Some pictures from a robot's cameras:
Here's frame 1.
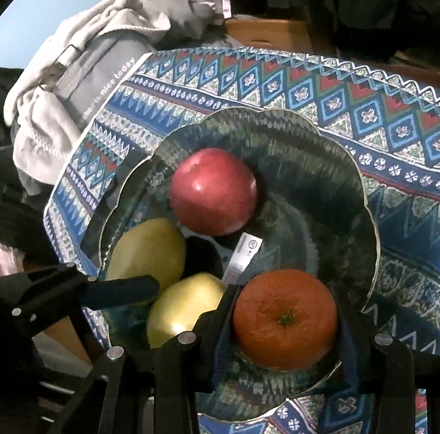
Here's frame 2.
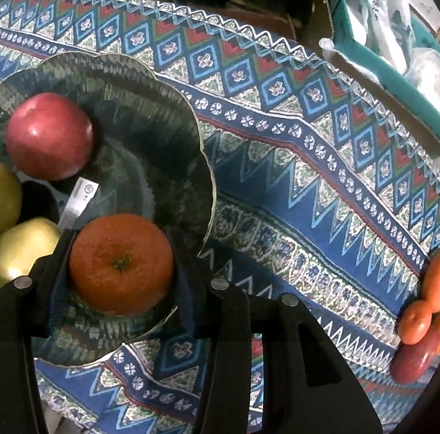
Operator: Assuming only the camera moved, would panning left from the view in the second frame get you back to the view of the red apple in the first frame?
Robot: yes
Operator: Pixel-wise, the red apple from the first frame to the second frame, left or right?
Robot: left
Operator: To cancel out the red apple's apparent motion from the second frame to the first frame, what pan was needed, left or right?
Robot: right
